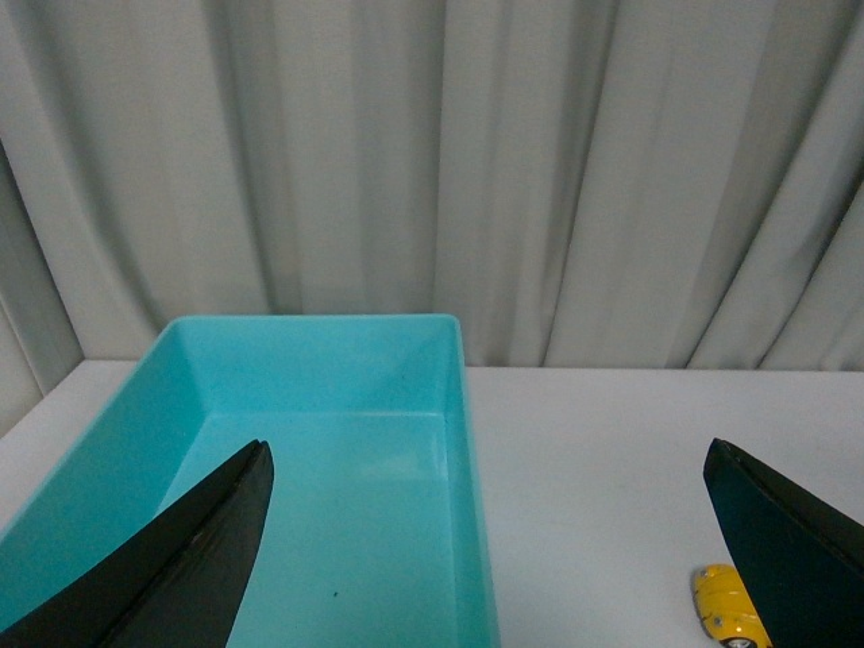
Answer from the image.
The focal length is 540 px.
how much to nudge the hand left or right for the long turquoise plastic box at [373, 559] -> 4.8 centimetres to the left
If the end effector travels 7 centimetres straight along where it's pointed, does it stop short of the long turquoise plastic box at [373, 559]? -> yes
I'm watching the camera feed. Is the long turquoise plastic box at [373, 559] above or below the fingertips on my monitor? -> below
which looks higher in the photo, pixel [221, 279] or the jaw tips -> pixel [221, 279]
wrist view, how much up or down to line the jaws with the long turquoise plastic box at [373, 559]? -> 24.9 centimetres down
